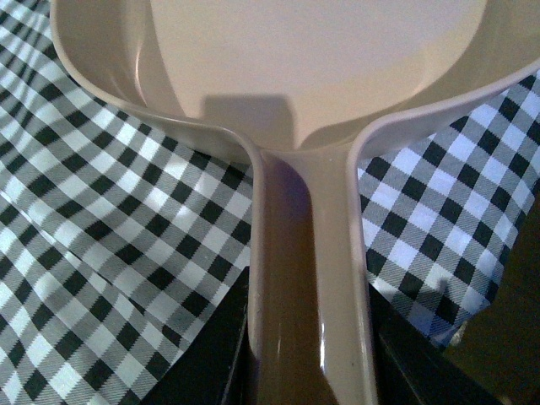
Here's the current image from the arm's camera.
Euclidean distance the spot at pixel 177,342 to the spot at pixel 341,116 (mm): 128
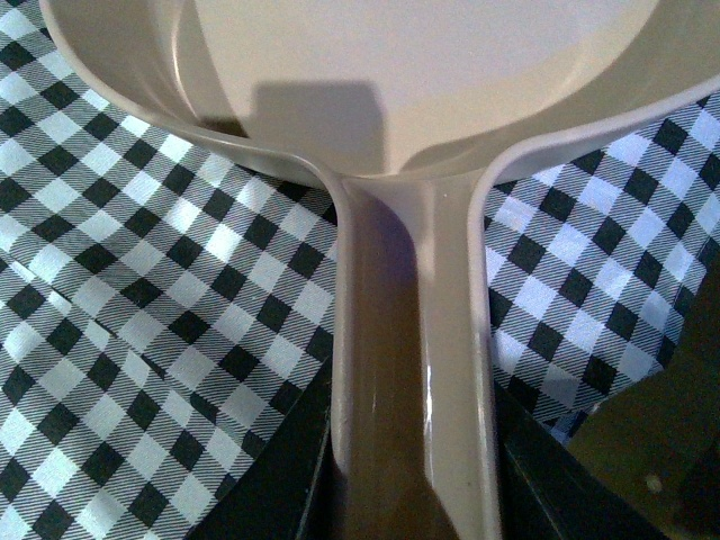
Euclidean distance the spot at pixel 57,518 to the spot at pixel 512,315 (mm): 152
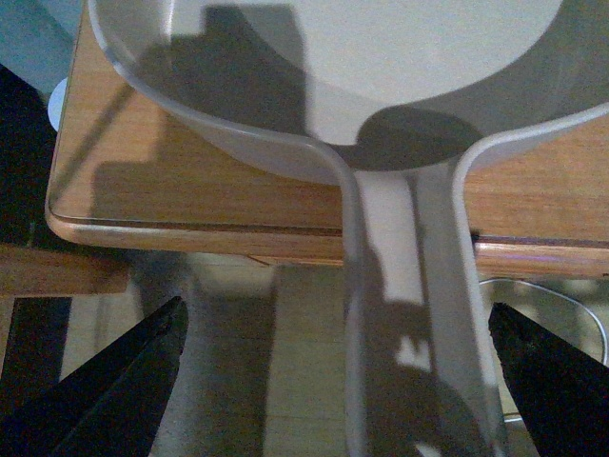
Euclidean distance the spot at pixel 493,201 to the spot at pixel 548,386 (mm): 100
